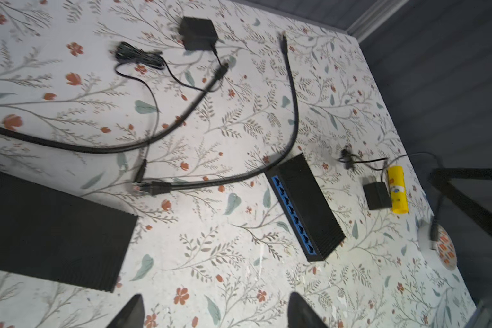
Operator: With respect to the gripper, is the black power adapter at pixel (x=197, y=30) located on the left or on the right?
Options: left | right
Robot: left
Operator: Gripper-frame vertical error to the black power adapter at pixel (x=197, y=30)?
Options: down 13.2 cm | up 13.2 cm
Robot: up 13.2 cm
Operator: tcp to the black power adapter at pixel (x=197, y=30) along the approach axis, how far
Options: 113.8 cm | 31.8 cm | 60.1 cm | 16.8 cm
Robot: 31.8 cm
